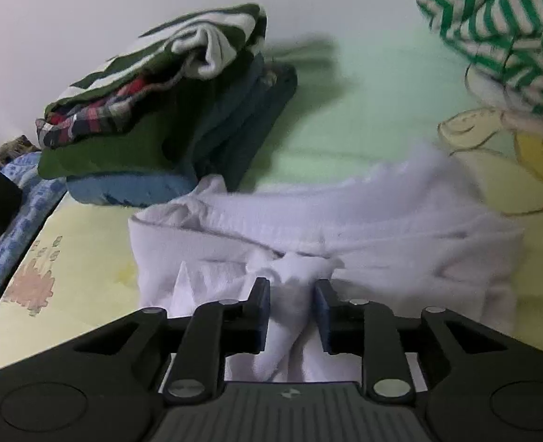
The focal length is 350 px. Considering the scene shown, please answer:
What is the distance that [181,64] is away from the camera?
0.730 ft

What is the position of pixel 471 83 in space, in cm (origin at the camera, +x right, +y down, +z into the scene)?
(16.7, -11.4, 24.3)

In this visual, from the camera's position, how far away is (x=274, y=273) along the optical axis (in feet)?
0.510

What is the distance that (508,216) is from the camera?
0.163 meters

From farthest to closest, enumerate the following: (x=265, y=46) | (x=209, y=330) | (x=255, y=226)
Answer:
(x=265, y=46), (x=255, y=226), (x=209, y=330)

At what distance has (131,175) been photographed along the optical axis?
262 mm

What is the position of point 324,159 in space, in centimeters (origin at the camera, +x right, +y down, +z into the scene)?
(4.0, -4.6, 25.8)

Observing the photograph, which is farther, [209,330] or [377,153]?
[377,153]

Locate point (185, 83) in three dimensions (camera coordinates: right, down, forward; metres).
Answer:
(-0.063, -0.097, 0.232)

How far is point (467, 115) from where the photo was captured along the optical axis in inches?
8.79

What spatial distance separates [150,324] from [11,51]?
834mm

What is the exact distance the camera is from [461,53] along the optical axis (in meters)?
0.251

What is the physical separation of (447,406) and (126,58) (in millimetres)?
354

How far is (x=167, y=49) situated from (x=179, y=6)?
24.1 centimetres

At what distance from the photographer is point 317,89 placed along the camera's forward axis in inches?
12.88

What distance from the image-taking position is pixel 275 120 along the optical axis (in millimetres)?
319

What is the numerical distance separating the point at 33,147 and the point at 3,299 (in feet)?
2.184

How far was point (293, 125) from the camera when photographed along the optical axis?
0.304 metres

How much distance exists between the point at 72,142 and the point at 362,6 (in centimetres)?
31.7

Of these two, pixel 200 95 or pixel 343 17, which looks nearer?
pixel 200 95

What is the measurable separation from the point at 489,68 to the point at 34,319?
1.532 ft

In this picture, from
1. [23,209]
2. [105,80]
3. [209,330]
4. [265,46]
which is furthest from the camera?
[23,209]

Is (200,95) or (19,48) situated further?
(19,48)
